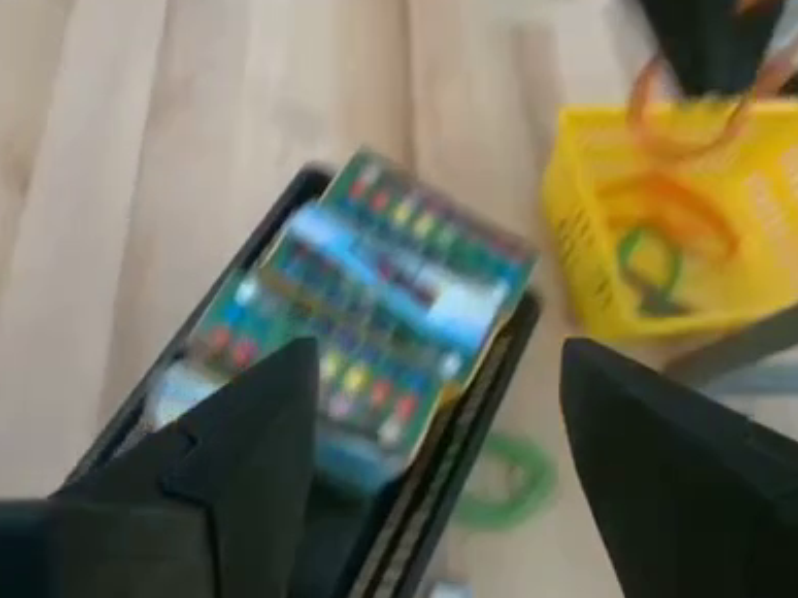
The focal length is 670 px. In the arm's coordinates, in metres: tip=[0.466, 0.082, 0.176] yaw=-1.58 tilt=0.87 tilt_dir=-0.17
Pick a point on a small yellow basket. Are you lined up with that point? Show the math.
Small yellow basket: at (768, 180)
Spot straight below the gripper: (361, 469)
Gap right in the image ~ 0.234 m
Gap up in the image ~ 0.176 m
Image right, in the arm's axes = (cos(yaw), sin(yaw)) = (cos(-1.58), sin(-1.58)) = (-0.009, -1.000)
Image up, in the arm's axes = (-sin(yaw), cos(yaw)) = (1.000, -0.009)
Move = gap right * image right + gap up * image up = 0.234 * (-0.009, -1.000) + 0.176 * (1.000, -0.009) = (0.174, -0.236) m
Goal = tip + move = (0.466, 0.082) + (0.174, -0.236) = (0.640, -0.154) m
Length of the move = sqrt(0.174**2 + (-0.236)**2) = 0.293 m
Lined up (within 0.02 m)? 0.293 >= 0.02, so no
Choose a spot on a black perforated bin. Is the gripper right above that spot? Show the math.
Black perforated bin: at (368, 541)
Spot straight below the gripper: (361, 469)
Gap right in the image ~ 0.016 m
Gap up in the image ~ -0.012 m
Image right, in the arm's axes = (cos(yaw), sin(yaw)) = (cos(-1.58), sin(-1.58)) = (-0.009, -1.000)
Image up, in the arm's axes = (-sin(yaw), cos(yaw)) = (1.000, -0.009)
Move = gap right * image right + gap up * image up = 0.016 * (-0.009, -1.000) + (-0.012) * (1.000, -0.009) = (-0.012, -0.016) m
Goal = tip + move = (0.466, 0.082) + (-0.012, -0.016) = (0.454, 0.066) m
Length of the move = sqrt((-0.012)**2 + (-0.016)**2) = 0.02000 m
Lined up (within 0.02 m)? 0.02000 >= 0.02, so no
